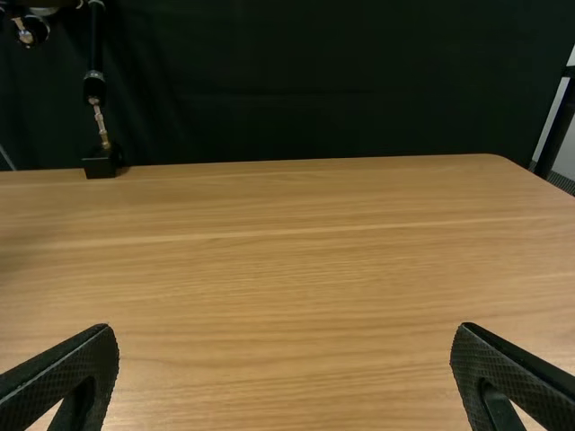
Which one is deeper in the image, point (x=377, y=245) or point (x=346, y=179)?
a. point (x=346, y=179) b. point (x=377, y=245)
a
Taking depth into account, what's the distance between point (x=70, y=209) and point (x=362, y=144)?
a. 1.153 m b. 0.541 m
b
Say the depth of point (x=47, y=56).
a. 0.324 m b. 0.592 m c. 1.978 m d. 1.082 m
b
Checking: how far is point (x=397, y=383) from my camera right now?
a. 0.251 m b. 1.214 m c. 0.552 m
a
